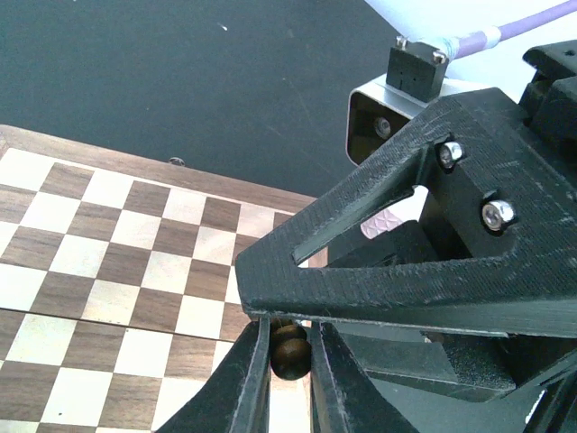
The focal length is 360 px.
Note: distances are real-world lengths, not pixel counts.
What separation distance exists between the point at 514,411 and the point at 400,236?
0.966 feet

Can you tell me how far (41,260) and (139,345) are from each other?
0.091m

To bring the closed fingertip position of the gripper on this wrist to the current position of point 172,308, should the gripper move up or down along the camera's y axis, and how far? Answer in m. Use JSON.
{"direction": "down", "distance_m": 0.030}

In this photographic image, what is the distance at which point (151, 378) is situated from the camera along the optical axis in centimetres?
22.5

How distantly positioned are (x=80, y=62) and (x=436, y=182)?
40.8 centimetres

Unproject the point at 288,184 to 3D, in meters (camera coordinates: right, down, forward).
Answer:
(-0.001, -0.036, 0.370)

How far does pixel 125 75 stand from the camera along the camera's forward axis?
379 mm

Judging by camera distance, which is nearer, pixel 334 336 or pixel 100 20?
pixel 334 336

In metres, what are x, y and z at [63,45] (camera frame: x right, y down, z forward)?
(-0.243, -0.186, 0.374)

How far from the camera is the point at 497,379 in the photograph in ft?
0.345

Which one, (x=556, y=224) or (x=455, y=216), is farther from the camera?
(x=455, y=216)

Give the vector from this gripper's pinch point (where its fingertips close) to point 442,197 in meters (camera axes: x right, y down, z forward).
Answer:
(0.041, -0.039, 0.002)

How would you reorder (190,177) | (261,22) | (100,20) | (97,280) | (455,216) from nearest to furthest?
(455,216), (97,280), (190,177), (100,20), (261,22)

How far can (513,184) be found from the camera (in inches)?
3.14

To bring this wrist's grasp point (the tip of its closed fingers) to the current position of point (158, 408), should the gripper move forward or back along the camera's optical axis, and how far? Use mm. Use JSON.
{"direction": "forward", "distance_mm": 123}

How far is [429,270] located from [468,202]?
0.023 meters

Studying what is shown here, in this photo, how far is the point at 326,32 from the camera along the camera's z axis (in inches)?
21.44

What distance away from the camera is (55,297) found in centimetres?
23.2

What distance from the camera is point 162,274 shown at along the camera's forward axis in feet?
0.856

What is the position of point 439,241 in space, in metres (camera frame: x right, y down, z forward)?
(0.056, 0.008, 0.131)

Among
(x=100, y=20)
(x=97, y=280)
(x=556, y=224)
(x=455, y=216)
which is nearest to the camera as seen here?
(x=556, y=224)

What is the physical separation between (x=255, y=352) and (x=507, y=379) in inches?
3.25

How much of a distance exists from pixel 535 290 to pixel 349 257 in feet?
0.223

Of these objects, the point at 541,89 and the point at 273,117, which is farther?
the point at 273,117

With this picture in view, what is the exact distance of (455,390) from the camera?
0.111 m

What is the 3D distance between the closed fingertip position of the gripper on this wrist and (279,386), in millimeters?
172

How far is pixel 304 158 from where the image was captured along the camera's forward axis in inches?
15.54
